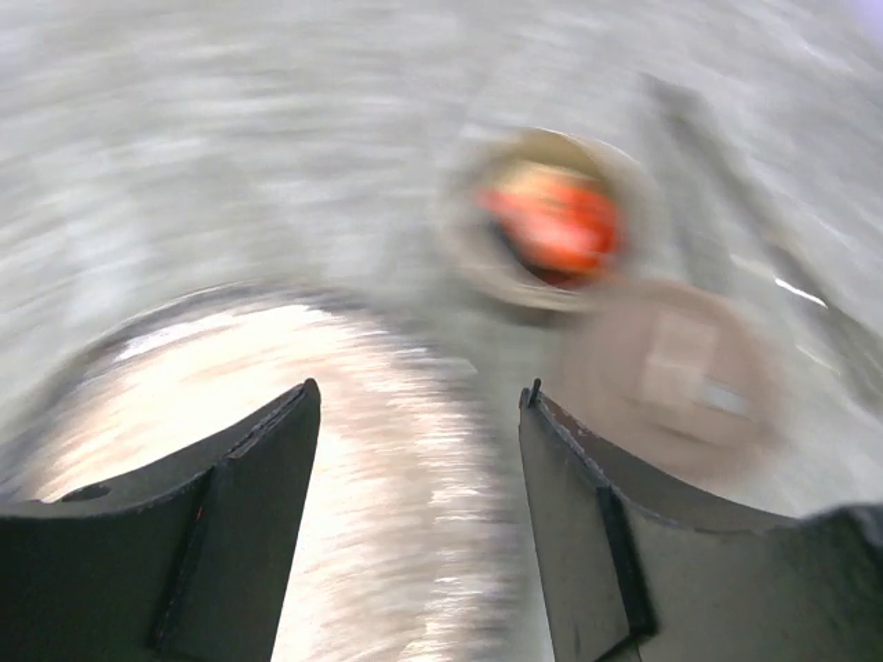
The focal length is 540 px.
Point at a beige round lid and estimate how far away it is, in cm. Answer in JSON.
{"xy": [664, 373], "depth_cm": 28.3}
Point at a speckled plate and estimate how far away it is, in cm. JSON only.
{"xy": [409, 566], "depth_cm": 29.0}
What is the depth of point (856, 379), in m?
0.36
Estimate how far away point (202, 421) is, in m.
0.30
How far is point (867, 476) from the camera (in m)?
0.34
